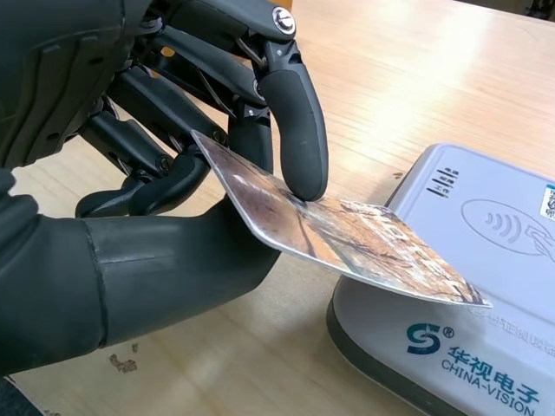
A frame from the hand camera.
Depth of the spot at x=466, y=335 from the viewer? In m, please. Reply in plain English.
Depth: 0.109 metres.
Depth of the spot at x=533, y=389 from the viewer? In m, please. Reply in plain English.
Depth: 0.099 metres.
Depth of the spot at x=496, y=308 from the viewer? In m, please. Reply in plain English.
Depth: 0.116 metres.
Depth of the spot at x=351, y=308 from the viewer? In m, please. Reply in plain English.
Depth: 0.118 metres.
Depth of the spot at x=420, y=329 from the viewer? In m, please. Reply in plain English.
Depth: 0.111 metres.
Depth of the spot at x=366, y=308 from the viewer? In m, please. Reply in plain English.
Depth: 0.117 metres.
What's the depth to the spot at x=479, y=276? In m, please. Reply in plain English.
Its depth is about 0.125 metres.
